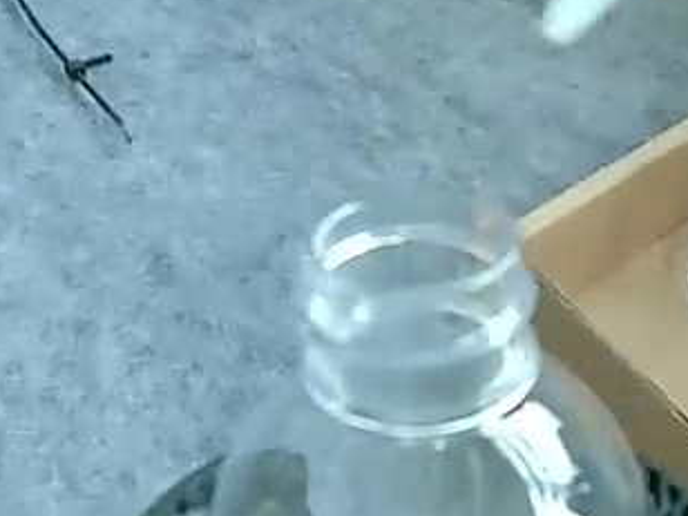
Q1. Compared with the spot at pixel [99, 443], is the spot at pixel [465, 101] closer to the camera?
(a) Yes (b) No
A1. b

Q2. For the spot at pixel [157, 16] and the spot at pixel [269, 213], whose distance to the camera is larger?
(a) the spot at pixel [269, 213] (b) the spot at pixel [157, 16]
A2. b

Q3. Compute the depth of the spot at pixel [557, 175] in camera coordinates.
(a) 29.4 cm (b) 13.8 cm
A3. a

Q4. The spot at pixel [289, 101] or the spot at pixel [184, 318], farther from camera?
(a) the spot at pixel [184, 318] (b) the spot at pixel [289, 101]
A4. b

